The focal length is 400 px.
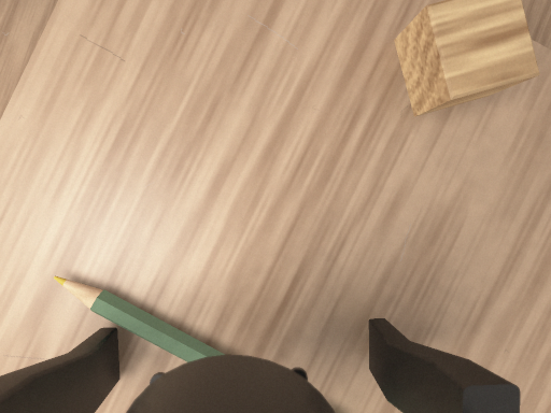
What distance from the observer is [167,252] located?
17.1 cm

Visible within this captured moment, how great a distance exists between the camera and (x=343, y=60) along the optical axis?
17.2cm

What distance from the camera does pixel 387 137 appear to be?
0.573 ft

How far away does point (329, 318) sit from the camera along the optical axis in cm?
17.6

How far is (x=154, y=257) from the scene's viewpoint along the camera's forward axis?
17.0 centimetres

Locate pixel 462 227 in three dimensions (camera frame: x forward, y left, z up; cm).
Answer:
(17.8, -8.3, -0.9)

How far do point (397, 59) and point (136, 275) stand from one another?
146 millimetres

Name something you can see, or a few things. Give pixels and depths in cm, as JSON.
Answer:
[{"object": "cube", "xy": [464, 52], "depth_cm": 14.1}, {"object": "pencil", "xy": [139, 322], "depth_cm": 16.1}]

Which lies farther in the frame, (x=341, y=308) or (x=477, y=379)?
(x=341, y=308)

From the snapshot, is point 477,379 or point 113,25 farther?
point 113,25

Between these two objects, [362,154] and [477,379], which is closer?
[477,379]

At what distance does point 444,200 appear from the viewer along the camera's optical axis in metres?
0.177

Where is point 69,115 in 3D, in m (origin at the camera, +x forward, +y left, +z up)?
(0.166, 0.085, 0.038)

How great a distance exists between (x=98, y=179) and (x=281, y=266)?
8.5 cm

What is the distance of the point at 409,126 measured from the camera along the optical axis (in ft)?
0.574

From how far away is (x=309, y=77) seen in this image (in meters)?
0.172

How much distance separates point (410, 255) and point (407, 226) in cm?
1.3

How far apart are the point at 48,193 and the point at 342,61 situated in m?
0.136
